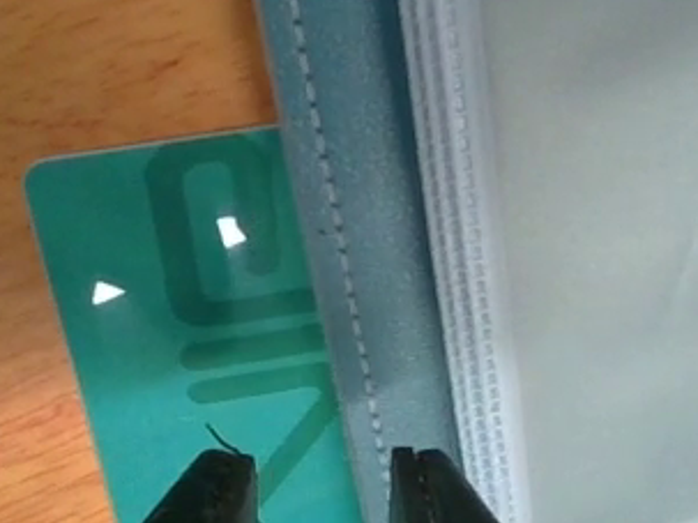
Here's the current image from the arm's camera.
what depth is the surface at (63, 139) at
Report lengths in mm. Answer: 93 mm or so.
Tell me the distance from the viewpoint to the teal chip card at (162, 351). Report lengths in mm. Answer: About 109 mm.
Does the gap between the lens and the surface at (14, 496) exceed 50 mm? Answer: Yes
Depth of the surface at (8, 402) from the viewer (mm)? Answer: I'd estimate 110 mm.
